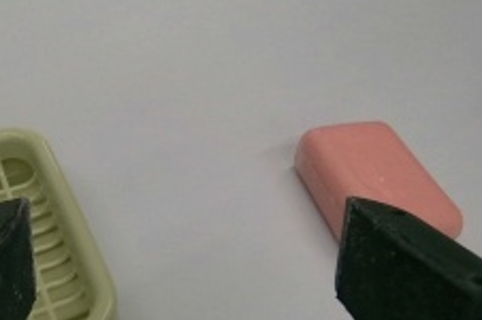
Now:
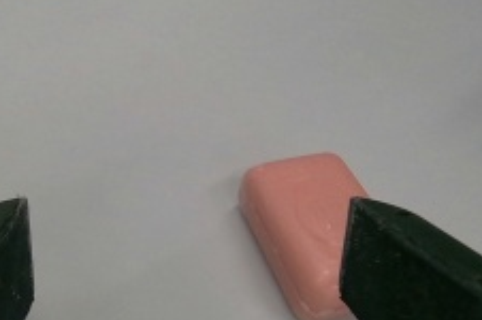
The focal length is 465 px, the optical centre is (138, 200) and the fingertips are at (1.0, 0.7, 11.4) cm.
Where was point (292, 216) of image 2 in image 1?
[348, 170]
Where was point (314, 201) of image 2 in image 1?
[367, 159]
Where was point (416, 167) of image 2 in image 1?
[457, 142]
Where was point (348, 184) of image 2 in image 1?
[398, 148]
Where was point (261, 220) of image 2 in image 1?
[318, 174]
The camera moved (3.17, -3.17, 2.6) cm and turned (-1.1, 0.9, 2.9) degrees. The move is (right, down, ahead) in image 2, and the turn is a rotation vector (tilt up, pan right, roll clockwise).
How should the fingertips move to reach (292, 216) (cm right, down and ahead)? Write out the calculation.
In image 1: (348, 170)
Lens distortion: small
Corrected for the turn = (348, 170) rotated by (1.1, -0.9, -2.9) degrees = (338, 151)
Disparity in y = 151 − 216 = -65 px
Pixels from centre = 151 − 200 = -49 px
Depth = (focal length × move down − pixels from centre × move ahead) ÷ disparity = (465 × (-3.17) − (-49) × 2.6) ÷ (-65) = (-1474.05 − (-127.4)) ÷ (-65) = -1346.65 ÷ (-65) = 20.7 cm
Right of the camera = (x − centre x) × depth ÷ focal length = (292 − 138) × 20.7 ÷ 465 = 6.9 cm
Down from the camera = (y − centre y) × depth ÷ focal length = (216 − 200) × 20.7 ÷ 465 = 0.7 cm
Offset = (right, down, depth) − fingertips = (6.9, 0.7, 20.7) − (1.0, 0.7, 11.4) = (5.9, 0.0, 9.3) cm
If I closed now, would that point be between the fingertips? no
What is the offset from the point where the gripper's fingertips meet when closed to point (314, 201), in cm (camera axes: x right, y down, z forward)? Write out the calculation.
In image 1: (367, 159)
Lens distortion: small
Corrected for the turn = (367, 159) rotated by (1.1, -0.9, -2.9) degrees = (356, 139)
Disparity in y = 139 − 201 = -62 px
Pixels from centre = 139 − 200 = -61 px
Depth = (focal length × move down − pixels from centre × move ahead) ÷ disparity = (465 × (-3.17) − (-61) × 2.6) ÷ (-62) = (-1474.05 − (-158.6)) ÷ (-62) = -1315.45 ÷ (-62) = 21.2 cm
Right of the camera = (x − centre x) × depth ÷ focal length = (314 − 138) × 21.2 ÷ 465 = 8.0 cm
Down from the camera = (y − centre y) × depth ÷ focal length = (201 − 200) × 21.2 ÷ 465 = 0.0 cm
Offset = (right, down, depth) − fingertips = (8.0, 0.0, 21.2) − (1.0, 0.7, 11.4) = (7.0, -0.7, 9.8) cm
If I closed now, would that point be between the fingertips? no
